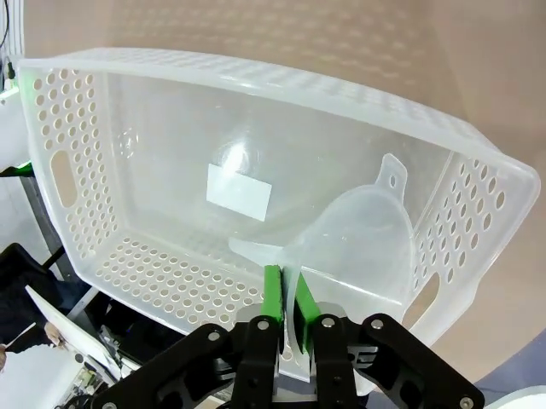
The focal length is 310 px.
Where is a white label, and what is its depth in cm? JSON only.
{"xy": [240, 190], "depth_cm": 23.2}
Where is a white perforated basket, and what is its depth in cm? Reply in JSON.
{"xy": [69, 153], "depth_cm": 19.5}
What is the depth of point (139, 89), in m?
0.207
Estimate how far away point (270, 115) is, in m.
0.189
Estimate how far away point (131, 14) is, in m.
0.172
